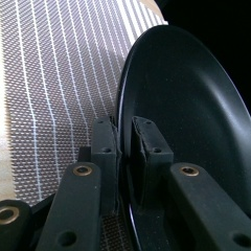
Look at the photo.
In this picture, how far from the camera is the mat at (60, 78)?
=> 15.4 cm
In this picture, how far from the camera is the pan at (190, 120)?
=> 21.7 cm
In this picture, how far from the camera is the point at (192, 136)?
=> 21.2 cm
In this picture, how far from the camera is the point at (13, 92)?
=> 12.1 cm
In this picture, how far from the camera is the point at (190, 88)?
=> 22.7 cm
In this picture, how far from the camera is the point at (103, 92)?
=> 18.5 cm
